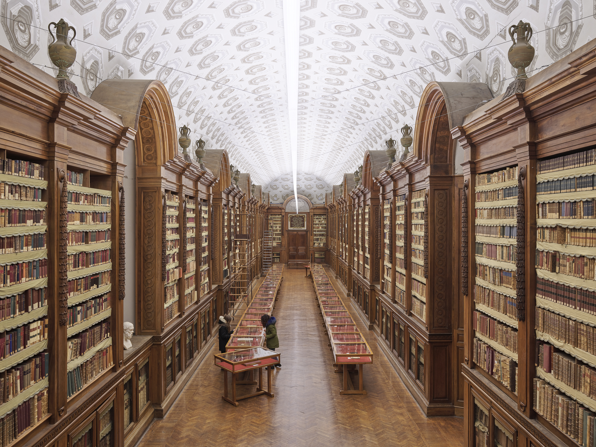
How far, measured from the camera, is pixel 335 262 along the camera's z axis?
911 inches

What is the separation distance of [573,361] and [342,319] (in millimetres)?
6753

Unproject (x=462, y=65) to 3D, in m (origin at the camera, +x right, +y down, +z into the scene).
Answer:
(2.65, -2.54, 6.48)

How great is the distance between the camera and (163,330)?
6602 millimetres

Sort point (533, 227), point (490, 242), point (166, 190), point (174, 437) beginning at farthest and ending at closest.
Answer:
point (166, 190) → point (174, 437) → point (490, 242) → point (533, 227)

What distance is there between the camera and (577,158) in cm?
308

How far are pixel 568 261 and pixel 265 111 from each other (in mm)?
11624

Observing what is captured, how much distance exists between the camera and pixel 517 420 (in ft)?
12.4

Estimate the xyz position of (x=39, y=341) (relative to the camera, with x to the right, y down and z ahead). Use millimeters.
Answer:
(-2250, 1023, 3512)

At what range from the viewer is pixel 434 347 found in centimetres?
646

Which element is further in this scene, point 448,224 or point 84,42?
point 448,224

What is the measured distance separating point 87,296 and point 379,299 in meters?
7.64

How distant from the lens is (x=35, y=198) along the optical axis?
3492 millimetres

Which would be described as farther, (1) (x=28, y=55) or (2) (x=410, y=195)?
(2) (x=410, y=195)

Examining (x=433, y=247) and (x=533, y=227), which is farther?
(x=433, y=247)

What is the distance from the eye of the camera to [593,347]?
9.46 ft

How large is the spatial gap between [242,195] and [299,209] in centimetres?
1375

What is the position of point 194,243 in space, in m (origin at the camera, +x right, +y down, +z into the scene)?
(-2.24, 0.42, 8.77)

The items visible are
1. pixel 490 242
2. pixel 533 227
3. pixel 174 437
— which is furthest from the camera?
pixel 174 437

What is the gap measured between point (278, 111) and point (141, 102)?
9025 millimetres

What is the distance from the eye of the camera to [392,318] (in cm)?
893

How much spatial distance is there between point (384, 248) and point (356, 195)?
4.66 meters

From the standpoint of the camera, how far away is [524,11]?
15.1 ft
